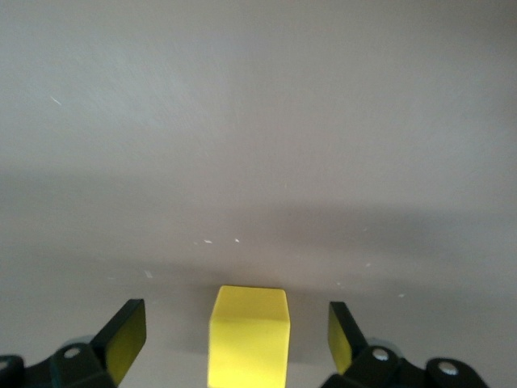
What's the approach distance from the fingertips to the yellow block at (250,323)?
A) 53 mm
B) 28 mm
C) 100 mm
B
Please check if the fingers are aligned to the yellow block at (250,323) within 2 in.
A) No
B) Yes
B
